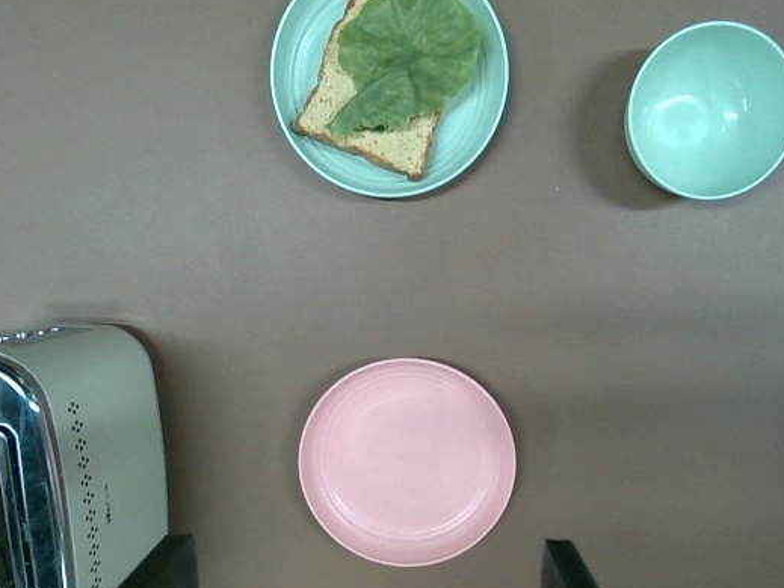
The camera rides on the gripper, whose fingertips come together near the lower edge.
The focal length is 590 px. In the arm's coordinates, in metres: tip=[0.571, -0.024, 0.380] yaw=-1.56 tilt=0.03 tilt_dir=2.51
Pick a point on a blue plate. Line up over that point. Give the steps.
Blue plate: at (472, 117)
Spot straight below the gripper: (403, 373)
Offset right in the picture ≈ 0.064 m
Offset up in the picture ≈ 0.222 m
Picture right, in the arm's axes = (cos(yaw), sin(yaw)) = (cos(-1.56), sin(-1.56)) = (0.011, -1.000)
Picture up, in the arm's axes = (-sin(yaw), cos(yaw)) = (1.000, 0.011)
Move = offset right * picture right + offset up * picture up = 0.064 * (0.011, -1.000) + 0.222 * (1.000, 0.011) = (0.223, -0.062) m
Goal = tip + move = (0.571, -0.024) + (0.223, -0.062) = (0.794, -0.086) m
Distance to move = sqrt(0.223^2 + (-0.062)^2) = 0.231 m
Lined up already (within 0.02 m)? 0.231 >= 0.02, so no
